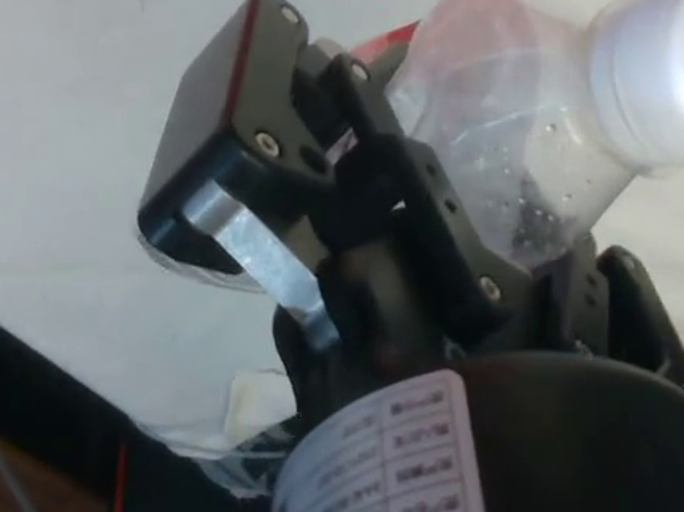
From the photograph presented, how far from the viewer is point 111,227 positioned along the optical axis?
71.9 cm

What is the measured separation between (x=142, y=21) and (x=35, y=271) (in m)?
0.285

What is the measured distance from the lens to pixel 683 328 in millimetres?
881

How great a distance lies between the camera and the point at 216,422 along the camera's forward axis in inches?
39.05

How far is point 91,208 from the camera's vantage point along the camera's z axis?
700 mm

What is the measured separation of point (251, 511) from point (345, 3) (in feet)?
2.607

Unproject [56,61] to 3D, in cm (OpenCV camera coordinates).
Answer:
(-17.4, -11.9, 57.9)

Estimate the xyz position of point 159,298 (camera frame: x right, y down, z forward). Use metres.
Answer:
(-0.153, 0.036, 0.805)

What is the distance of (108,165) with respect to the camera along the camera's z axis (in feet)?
2.169

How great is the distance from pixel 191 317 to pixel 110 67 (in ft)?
0.979

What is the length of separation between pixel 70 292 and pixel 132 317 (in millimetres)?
61

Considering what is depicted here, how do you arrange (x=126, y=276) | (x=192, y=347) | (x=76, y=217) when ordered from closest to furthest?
1. (x=76, y=217)
2. (x=126, y=276)
3. (x=192, y=347)

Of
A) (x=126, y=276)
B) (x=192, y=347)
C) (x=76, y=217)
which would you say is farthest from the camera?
(x=192, y=347)

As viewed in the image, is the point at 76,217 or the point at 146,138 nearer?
the point at 146,138

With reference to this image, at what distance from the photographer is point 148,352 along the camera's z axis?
87.9cm

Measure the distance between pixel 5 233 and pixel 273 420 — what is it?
1.210 ft

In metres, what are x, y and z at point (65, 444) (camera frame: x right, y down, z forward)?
(-0.351, 0.240, 1.227)

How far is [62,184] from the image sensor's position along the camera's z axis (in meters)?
0.675

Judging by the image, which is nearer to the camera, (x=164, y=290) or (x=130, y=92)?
(x=130, y=92)

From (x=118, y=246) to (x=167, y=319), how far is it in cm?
11.2

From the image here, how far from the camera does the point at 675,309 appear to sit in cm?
85.2

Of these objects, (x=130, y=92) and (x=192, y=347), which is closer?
(x=130, y=92)

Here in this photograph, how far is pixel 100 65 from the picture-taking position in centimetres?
58.5
